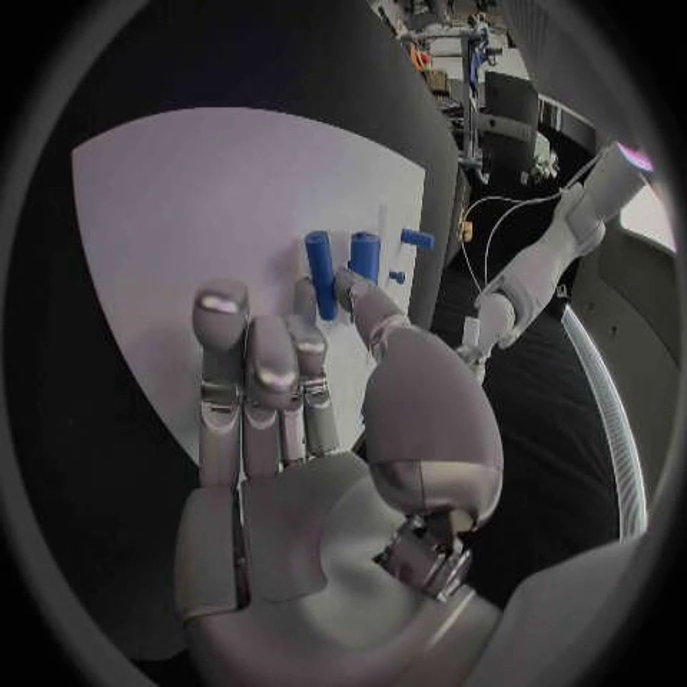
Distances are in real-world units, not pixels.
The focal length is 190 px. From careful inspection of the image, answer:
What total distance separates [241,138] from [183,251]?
0.06 m

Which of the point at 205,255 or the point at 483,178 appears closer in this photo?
the point at 205,255

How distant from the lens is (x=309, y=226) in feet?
0.42

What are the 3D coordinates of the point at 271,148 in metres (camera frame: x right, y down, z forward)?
(-0.038, -0.089, 0.085)

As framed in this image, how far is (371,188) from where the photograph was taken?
0.548ft

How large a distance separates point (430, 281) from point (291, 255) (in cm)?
49.2

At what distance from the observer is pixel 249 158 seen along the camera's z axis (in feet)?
0.26

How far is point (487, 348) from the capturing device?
0.34m

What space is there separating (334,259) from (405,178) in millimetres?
168

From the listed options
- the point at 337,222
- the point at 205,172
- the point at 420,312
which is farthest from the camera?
the point at 420,312

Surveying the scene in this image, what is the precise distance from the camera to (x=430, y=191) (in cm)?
31.7

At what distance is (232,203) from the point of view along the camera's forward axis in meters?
0.08

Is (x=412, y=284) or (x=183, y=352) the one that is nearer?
(x=183, y=352)

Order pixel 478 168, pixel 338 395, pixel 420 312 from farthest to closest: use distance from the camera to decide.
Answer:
pixel 478 168, pixel 420 312, pixel 338 395

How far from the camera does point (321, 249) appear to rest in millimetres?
117

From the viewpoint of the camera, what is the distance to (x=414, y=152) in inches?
8.75

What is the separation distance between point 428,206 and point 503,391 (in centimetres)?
134.9

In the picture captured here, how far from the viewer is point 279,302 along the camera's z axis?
0.425ft

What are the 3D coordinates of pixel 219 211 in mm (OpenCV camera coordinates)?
(-60, -53, 78)

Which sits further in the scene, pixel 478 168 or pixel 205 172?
pixel 478 168

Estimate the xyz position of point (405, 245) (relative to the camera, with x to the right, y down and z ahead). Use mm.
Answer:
(105, -120, 274)

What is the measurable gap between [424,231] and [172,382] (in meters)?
0.42

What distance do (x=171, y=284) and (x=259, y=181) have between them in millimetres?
64
